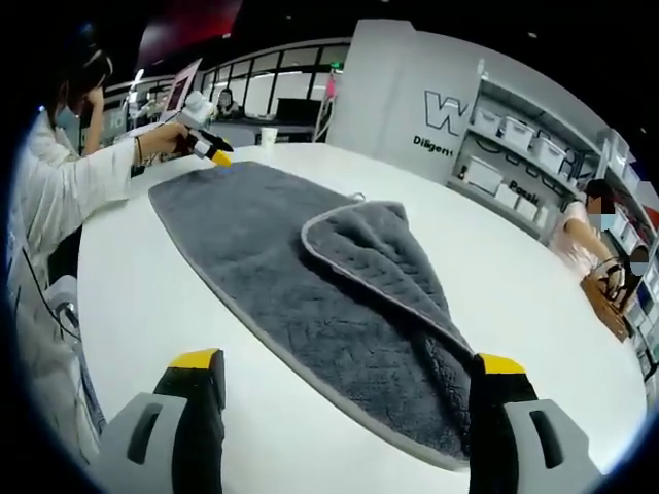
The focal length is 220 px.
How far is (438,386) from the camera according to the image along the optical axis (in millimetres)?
143

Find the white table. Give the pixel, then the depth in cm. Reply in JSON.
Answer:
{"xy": [515, 278], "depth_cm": 36.0}

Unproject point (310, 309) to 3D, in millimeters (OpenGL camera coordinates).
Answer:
(-29, -49, -193)

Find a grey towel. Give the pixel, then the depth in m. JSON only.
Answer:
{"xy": [247, 242], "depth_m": 0.253}

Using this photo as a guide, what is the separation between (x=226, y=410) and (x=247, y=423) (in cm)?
1.8

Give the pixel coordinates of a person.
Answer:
(585, 221)

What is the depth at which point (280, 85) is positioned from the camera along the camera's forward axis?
317.5 cm

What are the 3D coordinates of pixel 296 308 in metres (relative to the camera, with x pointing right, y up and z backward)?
(-0.042, -0.048, -0.191)

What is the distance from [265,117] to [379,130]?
63.18 inches

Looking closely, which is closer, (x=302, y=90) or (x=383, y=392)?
(x=383, y=392)

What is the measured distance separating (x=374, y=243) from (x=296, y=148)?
0.788 metres

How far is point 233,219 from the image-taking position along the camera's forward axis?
0.288m

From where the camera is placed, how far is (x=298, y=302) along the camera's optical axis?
19.7 cm

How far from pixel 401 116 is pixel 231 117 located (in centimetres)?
222.2

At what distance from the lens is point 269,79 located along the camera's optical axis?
319.5 centimetres

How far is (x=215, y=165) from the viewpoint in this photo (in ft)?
1.657

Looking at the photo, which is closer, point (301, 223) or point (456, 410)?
point (456, 410)

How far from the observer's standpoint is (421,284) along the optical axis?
240 mm

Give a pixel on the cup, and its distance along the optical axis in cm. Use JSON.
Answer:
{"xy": [269, 135], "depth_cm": 76.0}

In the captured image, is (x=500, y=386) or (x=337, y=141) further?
(x=337, y=141)

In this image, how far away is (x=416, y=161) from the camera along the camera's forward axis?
7.846ft
